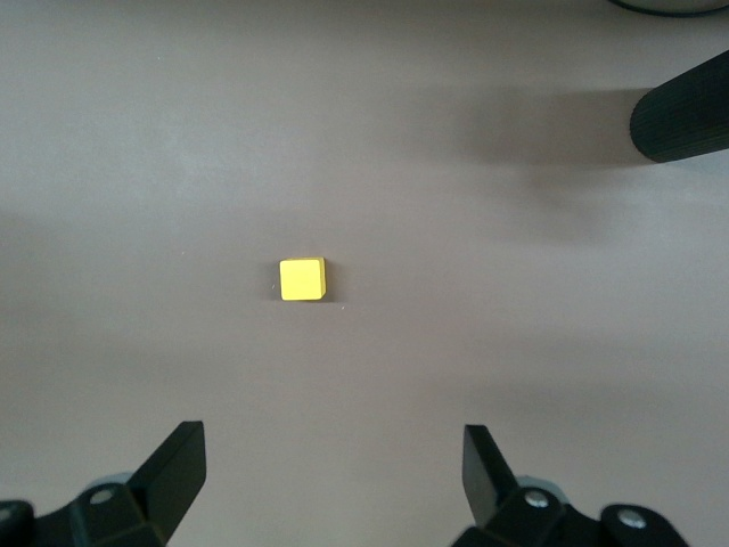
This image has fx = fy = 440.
the yellow block at pixel 302,274 est. width = 5.5 cm.
spatial distance the yellow block at pixel 302,274 to the dark cylinder at pixel 679,122 = 44.1 cm.
